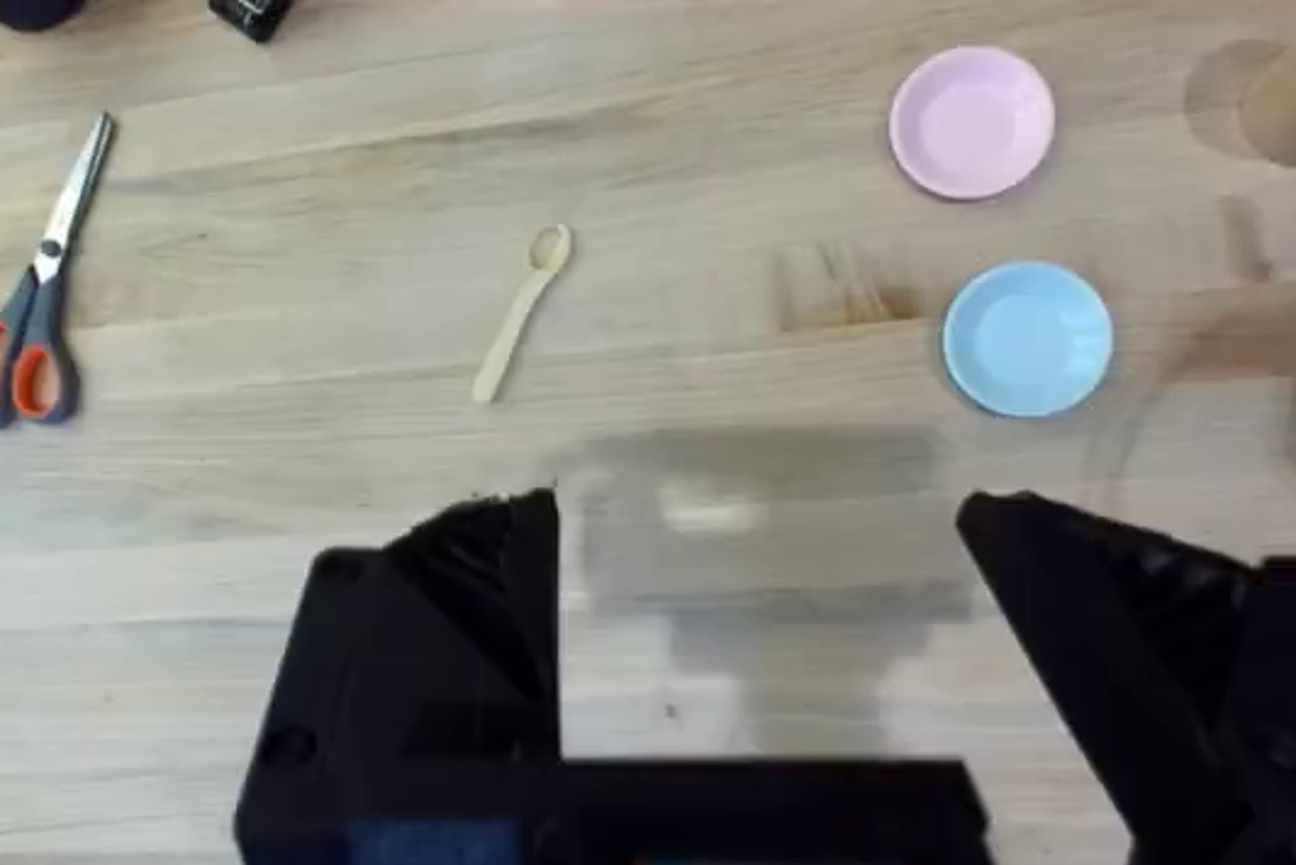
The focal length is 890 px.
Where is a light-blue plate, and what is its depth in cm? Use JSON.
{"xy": [1026, 337], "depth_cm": 45.2}
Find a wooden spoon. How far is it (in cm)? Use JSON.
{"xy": [520, 310], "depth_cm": 50.3}
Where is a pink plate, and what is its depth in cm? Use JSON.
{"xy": [973, 123], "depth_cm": 46.2}
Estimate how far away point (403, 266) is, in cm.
51.9
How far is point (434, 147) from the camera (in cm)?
51.9
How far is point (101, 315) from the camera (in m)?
0.552
